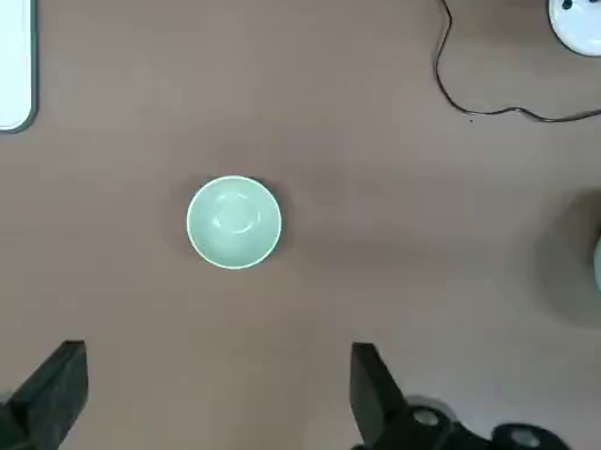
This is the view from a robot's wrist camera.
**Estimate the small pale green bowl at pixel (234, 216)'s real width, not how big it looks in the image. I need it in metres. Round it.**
0.12 metres

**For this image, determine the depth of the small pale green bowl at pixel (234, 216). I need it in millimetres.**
606 millimetres

